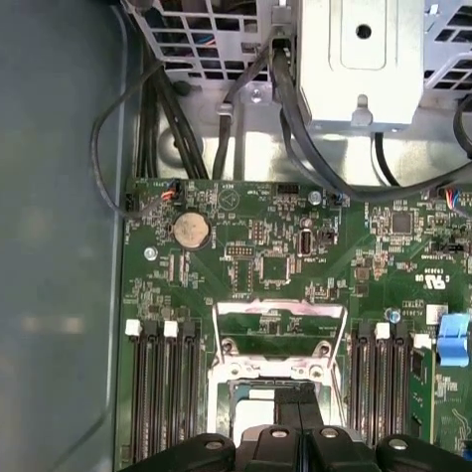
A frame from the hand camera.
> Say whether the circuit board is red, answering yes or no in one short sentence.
No, the circuit board is green.
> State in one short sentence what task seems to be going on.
A gripper seems to be working at the processor socket of a computer motherboard.
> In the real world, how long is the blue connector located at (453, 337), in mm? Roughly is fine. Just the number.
30
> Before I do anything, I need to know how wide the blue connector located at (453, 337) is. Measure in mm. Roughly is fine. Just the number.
18
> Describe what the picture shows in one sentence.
A black gripper reaches over a green circuit board with a metal-framed socket, dark memory slots, a round coin battery and black cables, next to a plain grey surface.
